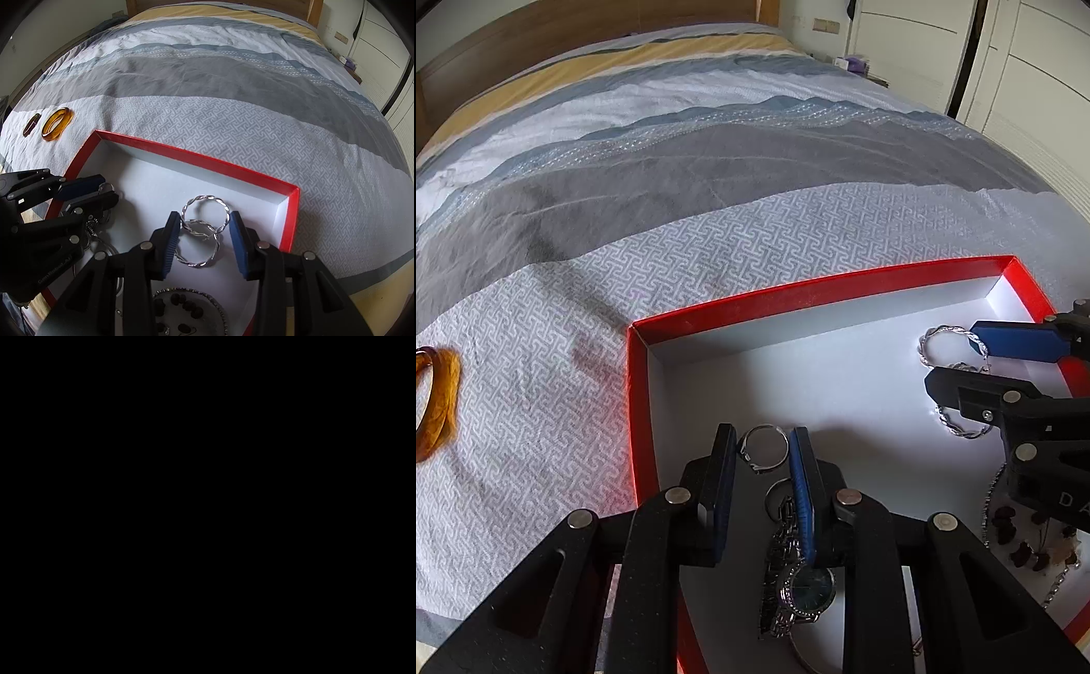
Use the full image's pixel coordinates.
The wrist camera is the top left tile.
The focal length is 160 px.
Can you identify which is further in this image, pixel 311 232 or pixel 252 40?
pixel 252 40

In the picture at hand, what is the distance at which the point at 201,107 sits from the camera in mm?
172

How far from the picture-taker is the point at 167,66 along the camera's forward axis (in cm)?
23.2

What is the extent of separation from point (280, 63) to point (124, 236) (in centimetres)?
40.3

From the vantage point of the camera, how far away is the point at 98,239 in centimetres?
11.5

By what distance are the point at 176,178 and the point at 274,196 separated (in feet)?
0.270

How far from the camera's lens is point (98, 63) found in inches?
11.70

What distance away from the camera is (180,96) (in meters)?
0.185

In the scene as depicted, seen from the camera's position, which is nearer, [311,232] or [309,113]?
[311,232]

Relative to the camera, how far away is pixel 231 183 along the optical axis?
0.120 meters

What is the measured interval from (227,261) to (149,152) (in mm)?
108

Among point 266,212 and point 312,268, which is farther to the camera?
point 266,212

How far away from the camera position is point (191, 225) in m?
0.121

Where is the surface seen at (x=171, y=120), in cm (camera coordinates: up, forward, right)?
(5.8, 16.5, -3.7)

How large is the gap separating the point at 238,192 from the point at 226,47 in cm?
36.2

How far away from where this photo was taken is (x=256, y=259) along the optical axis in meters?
0.070

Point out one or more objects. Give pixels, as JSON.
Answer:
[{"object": "twisted silver hoop", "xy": [205, 206]}, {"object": "small dark ring", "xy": [30, 124]}, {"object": "beaded bracelet", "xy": [180, 307]}]

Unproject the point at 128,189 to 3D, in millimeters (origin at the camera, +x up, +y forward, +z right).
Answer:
(-15, 135, -71)
